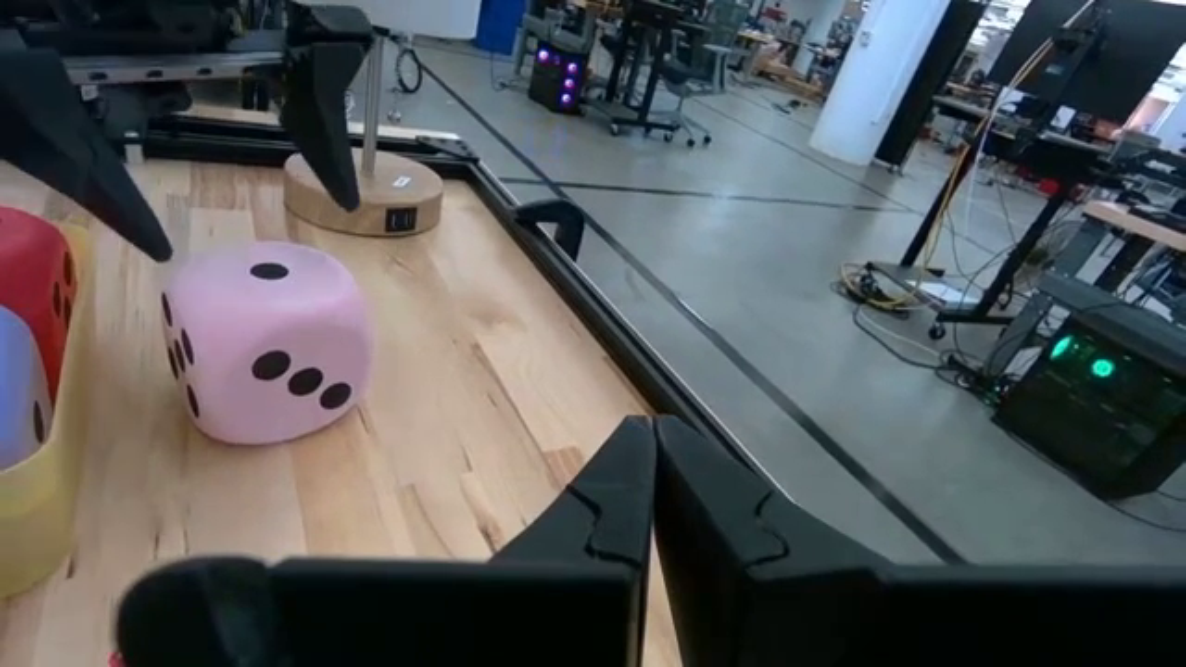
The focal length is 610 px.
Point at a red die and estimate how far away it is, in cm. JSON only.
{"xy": [39, 280], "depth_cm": 26.3}
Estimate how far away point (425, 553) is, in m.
0.280
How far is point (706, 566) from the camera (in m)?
0.070
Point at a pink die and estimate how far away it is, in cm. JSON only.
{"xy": [262, 302], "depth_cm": 27.4}
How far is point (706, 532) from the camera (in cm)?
6.9
